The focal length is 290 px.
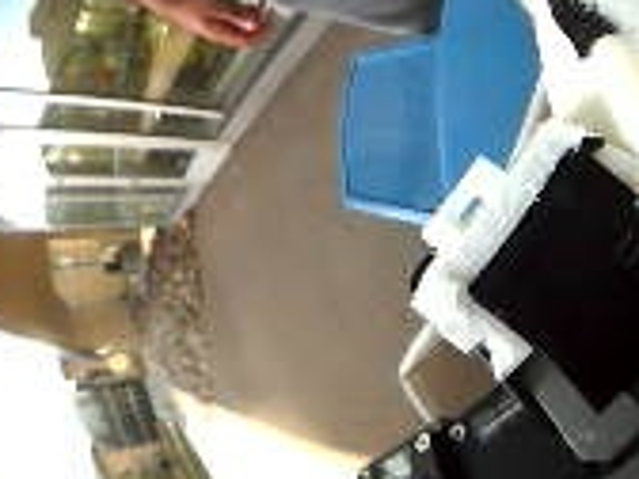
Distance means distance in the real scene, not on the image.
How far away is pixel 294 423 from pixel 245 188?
2.093 metres

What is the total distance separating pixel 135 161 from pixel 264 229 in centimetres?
160.4

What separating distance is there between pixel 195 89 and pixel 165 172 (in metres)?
1.207

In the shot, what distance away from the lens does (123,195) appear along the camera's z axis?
307.2 cm

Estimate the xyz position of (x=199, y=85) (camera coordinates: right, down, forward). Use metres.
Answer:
(-0.995, -1.158, 1.998)

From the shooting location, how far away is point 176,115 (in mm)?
2174

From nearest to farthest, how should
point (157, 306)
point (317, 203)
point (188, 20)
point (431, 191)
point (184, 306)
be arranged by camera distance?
point (188, 20) < point (431, 191) < point (317, 203) < point (184, 306) < point (157, 306)

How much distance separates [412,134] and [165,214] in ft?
12.829

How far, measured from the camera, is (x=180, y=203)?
3.539 meters

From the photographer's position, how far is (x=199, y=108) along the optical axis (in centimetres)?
200.9

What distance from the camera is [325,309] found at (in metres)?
1.780

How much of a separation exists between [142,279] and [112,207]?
8.561 ft

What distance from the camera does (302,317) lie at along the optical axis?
1.996 m

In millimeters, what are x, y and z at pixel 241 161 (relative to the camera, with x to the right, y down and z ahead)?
(-705, -663, 2470)

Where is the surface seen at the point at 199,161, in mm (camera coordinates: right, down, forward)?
(-1190, -710, 2671)

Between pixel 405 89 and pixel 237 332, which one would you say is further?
pixel 237 332

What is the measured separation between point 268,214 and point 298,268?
1.644 ft

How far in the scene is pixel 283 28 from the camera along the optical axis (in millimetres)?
1392

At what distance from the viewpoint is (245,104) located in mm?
1979

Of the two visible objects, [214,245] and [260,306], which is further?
[214,245]

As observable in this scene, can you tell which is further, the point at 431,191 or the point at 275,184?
the point at 275,184

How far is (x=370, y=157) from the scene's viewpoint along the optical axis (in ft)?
2.433

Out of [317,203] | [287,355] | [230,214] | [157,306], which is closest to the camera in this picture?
[317,203]
